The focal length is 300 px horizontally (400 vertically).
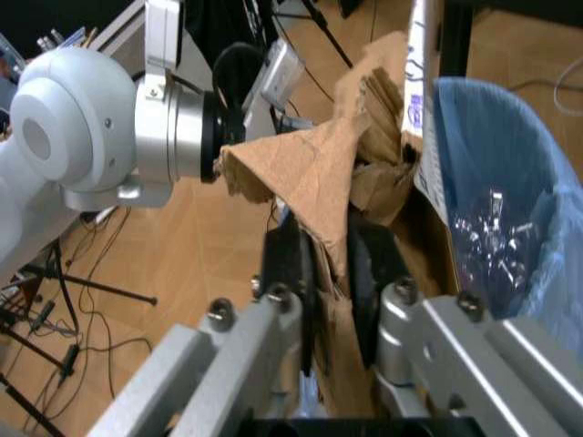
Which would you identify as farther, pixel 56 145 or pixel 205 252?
pixel 205 252

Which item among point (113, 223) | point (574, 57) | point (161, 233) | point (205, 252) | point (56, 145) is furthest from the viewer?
point (113, 223)

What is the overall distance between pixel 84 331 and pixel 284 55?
2.057 meters

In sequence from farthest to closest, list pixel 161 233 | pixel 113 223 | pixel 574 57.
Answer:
pixel 113 223 → pixel 161 233 → pixel 574 57

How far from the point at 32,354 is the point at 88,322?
1.633 ft

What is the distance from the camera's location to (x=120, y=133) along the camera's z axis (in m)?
0.249

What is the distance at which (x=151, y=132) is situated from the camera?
25.2cm

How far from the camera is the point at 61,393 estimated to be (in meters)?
1.601

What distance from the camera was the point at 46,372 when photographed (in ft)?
5.712

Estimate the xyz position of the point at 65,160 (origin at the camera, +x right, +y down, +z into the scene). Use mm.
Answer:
(-178, -36, 231)

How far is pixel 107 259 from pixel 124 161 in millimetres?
2115

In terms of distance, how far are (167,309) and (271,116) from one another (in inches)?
57.19

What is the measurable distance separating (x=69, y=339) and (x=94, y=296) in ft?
0.731

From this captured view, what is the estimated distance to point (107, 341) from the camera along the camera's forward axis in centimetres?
162.7

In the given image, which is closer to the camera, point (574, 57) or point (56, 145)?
point (56, 145)

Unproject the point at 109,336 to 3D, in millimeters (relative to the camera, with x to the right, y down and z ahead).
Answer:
(-1006, 487, 1636)

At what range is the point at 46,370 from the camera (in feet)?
5.733

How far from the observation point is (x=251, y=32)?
100.8 cm

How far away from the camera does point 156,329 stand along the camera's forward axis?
1.492 metres

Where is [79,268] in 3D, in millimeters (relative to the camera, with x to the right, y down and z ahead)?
(-1517, 257, 2109)

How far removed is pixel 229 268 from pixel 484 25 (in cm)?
157.3

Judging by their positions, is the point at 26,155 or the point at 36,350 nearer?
the point at 26,155

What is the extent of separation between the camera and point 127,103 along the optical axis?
24.9cm
